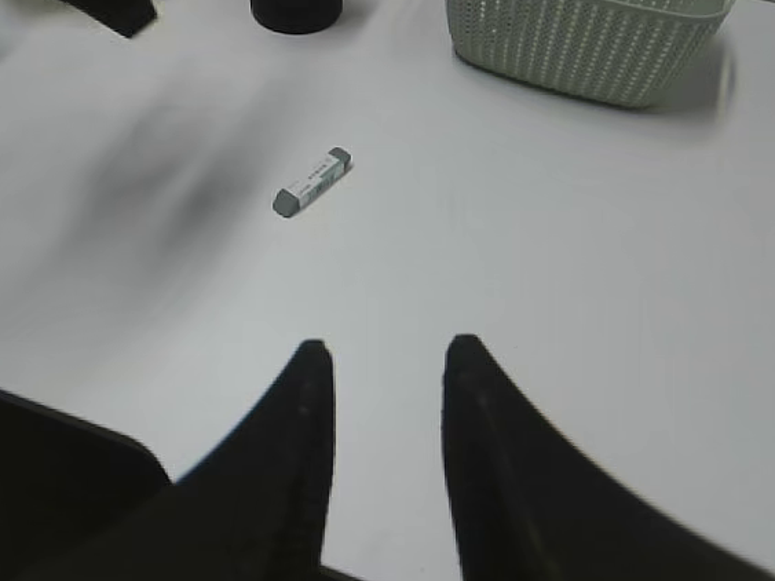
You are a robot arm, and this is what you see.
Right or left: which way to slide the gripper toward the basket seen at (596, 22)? right
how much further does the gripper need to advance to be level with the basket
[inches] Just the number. 15.2
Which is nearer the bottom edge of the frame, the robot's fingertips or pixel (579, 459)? pixel (579, 459)
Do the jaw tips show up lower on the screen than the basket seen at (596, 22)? yes
